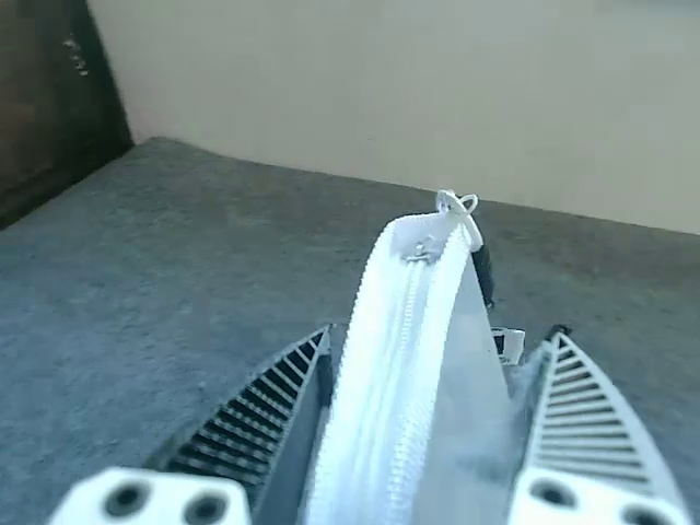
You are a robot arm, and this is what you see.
**Question:** Give an estimate of the distance between the spot at column 114, row 178 and the spot at column 479, row 125. Use cm.
**Answer:** 42.2 centimetres.

**Question:** Give an estimate of the distance between the spot at column 277, row 160 and the spot at column 23, row 411. Use cm.
**Answer:** 39.3 centimetres.

**Question:** Give an estimate of the distance between the spot at column 71, row 436 and the spot at column 578, row 292. Use cm.
**Answer:** 40.7 centimetres.

**Question:** Is the spot at column 114, row 178 located more distant from the camera compared to the spot at column 71, row 436? Yes or no?
**Answer:** Yes.

**Question:** what is distance of the spot at column 603, row 137 to the camera
Use cm.
**Answer:** 50.0 centimetres.

